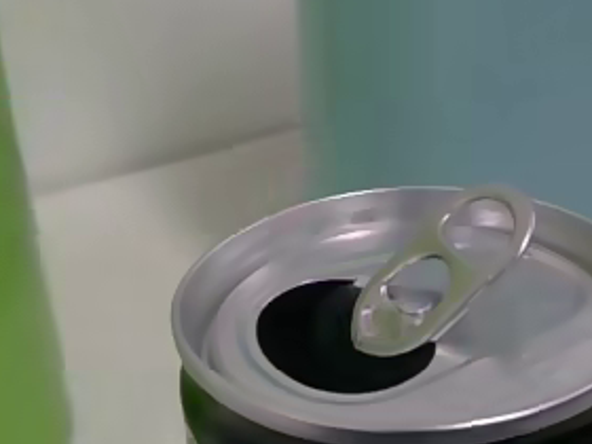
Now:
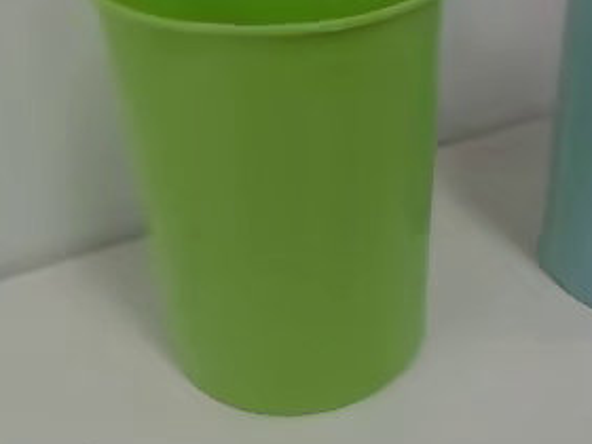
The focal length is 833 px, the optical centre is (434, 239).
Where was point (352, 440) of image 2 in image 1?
out of view
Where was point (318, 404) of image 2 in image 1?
out of view
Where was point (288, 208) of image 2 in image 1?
out of view
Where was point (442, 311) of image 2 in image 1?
[117, 423]
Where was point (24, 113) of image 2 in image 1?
out of view
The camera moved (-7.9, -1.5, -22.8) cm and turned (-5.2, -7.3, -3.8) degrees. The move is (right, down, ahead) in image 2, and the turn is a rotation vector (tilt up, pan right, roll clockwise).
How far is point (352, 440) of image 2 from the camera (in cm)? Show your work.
Same point in image 1: out of view, so can't triangulate
Estimated depth ≈ 43.8 cm
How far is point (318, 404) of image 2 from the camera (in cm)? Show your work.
Same point in image 1: out of view, so can't triangulate
Estimated depth ≈ 44.7 cm
